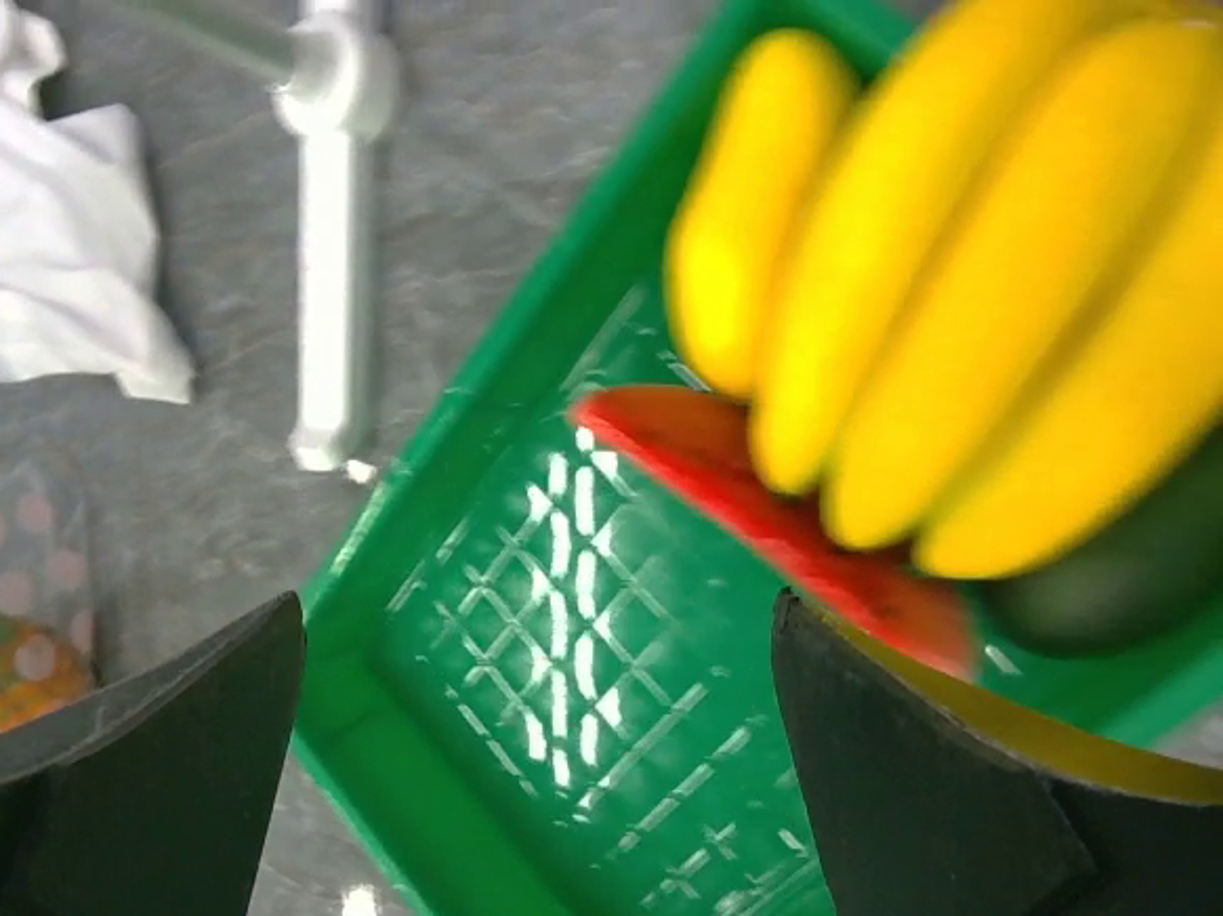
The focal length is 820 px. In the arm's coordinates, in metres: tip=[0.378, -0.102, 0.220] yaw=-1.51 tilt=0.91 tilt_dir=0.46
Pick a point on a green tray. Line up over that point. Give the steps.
Green tray: pixel (539, 719)
Spot straight below the gripper: (765, 533)
Gap right in the image ≈ -0.106 m
Gap up in the image ≈ -0.092 m
Image right, in the arm's axes = (cos(yaw), sin(yaw)) = (cos(-1.51), sin(-1.51)) = (0.061, -0.998)
Image up, in the arm's axes = (-sin(yaw), cos(yaw)) = (0.998, 0.061)
Move = gap right * image right + gap up * image up = -0.106 * (0.061, -0.998) + (-0.092) * (0.998, 0.061) = (-0.098, 0.100) m
Goal = tip + move = (0.378, -0.102) + (-0.098, 0.100) = (0.280, -0.002) m
Length of the move = sqrt((-0.098)^2 + 0.100^2) = 0.140 m
Lined up before moving (within 0.02 m)? 0.140 >= 0.02, so no
